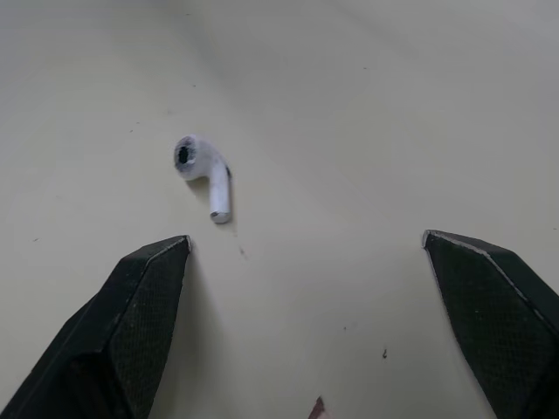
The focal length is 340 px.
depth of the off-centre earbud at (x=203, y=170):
110 millimetres
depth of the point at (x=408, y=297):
98 millimetres
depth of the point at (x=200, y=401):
86 millimetres
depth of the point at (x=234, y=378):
88 millimetres
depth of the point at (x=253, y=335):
93 millimetres
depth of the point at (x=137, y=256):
77 millimetres
